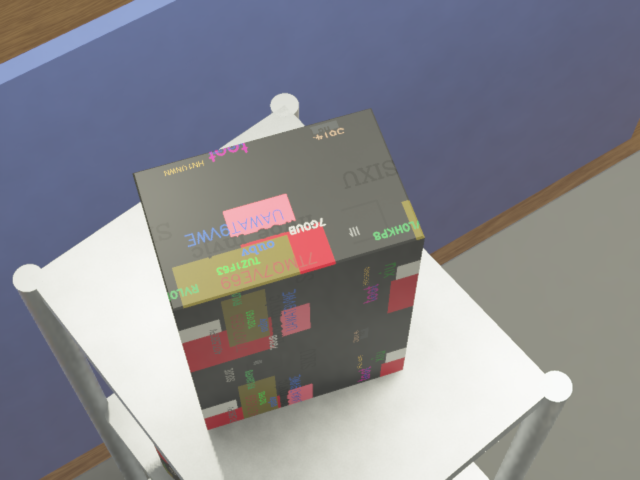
checking depth order, pixel <517, 415> or pixel <43, 212> nearer the camera?

Pixel <517, 415>

Is pixel <432, 6> in front of the box at <286, 264>, as seen from the camera? (yes/no)

No

Is the separation between pixel <299, 205> and the camera under 20 cm? (yes/no)

No

Let me know the depth of pixel <135, 394>. Give it in cm.

Approximately 58.7 cm

